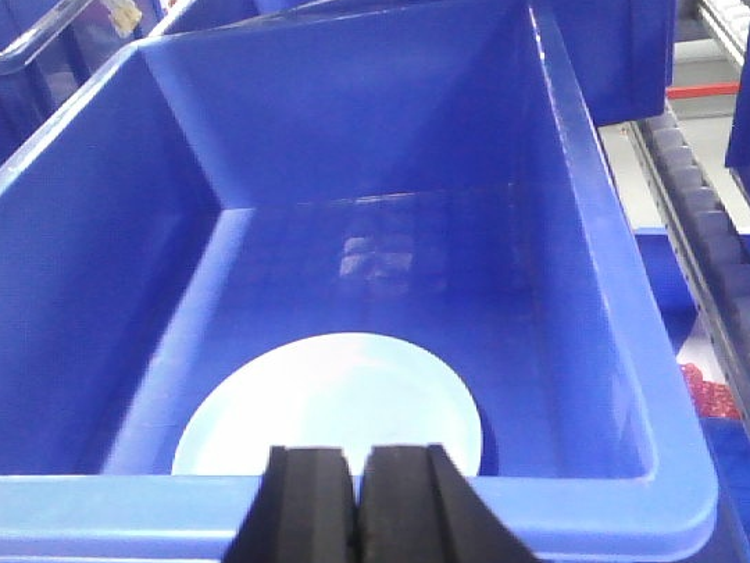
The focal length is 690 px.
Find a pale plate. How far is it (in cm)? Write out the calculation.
Pixel: (325, 408)
Edge pixels: (202, 403), (475, 403)
Span in pixels = 475 - 202 = 273 px
True span ~ 17.7 cm
Distance from the camera = focal length * true span / span in pixels = 690 * 17.7 / 273 = 44.7 cm
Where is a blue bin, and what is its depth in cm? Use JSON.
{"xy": [603, 262], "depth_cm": 27.9}
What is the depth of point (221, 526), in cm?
21.0
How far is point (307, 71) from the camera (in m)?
0.593
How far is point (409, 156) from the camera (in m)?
0.627
